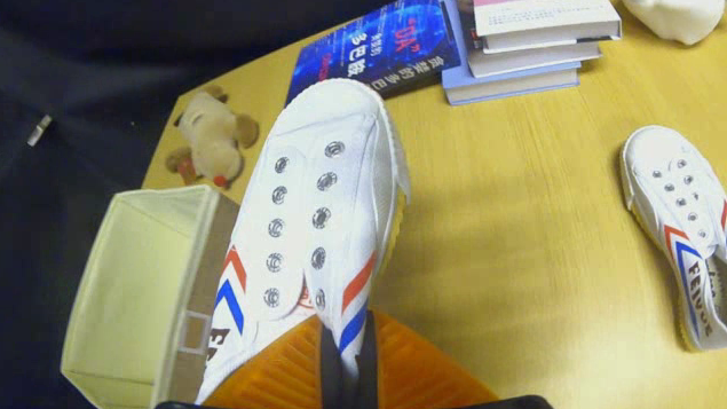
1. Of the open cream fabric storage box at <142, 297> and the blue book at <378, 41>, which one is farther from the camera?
Probably the blue book.
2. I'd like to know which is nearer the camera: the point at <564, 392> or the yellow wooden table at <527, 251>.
The point at <564, 392>, I think.
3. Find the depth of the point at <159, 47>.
Roughly 72.8 cm from the viewpoint.
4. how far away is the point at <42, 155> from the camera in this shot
78.7 cm from the camera.
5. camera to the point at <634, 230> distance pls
Depth: 27.4 cm.
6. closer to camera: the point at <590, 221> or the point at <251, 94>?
The point at <590, 221>, it seems.
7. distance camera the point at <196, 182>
The depth is 61.3 cm.
